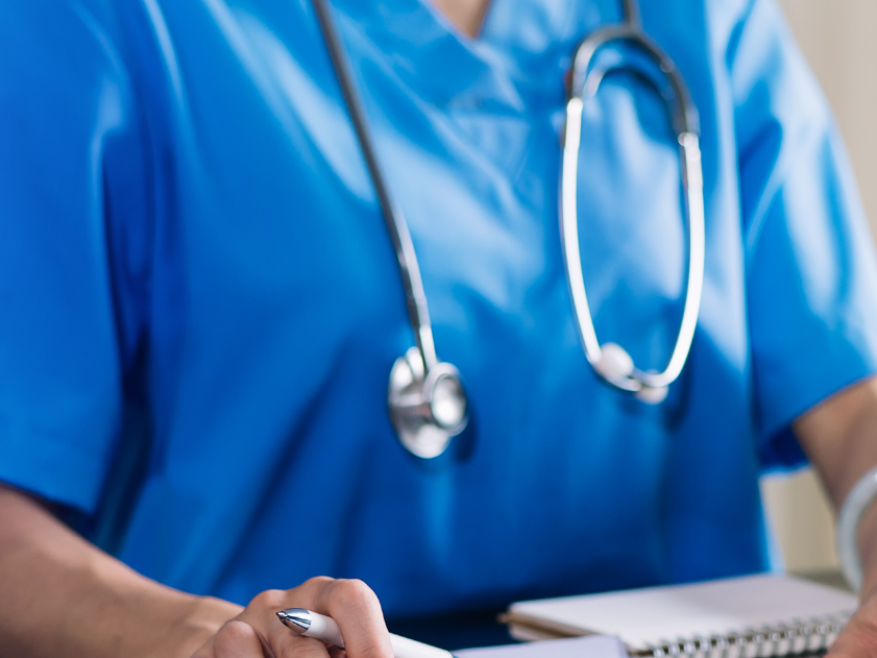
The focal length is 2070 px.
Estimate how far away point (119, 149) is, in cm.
102.9
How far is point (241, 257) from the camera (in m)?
1.040
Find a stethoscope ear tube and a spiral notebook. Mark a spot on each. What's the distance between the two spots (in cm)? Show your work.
Stethoscope ear tube: pixel (691, 186), depth ≈ 116.5 cm
Spiral notebook: pixel (695, 619), depth ≈ 97.0 cm
Offset in the image plane ≈ 23.3 cm
Depth offset = 116.5 − 97.0 = 19.5 cm
Straight-line distance = √(offset in the image plane² + depth offset²) = √(23.3² + 19.5²) = 30.4 cm
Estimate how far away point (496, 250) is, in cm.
110.1
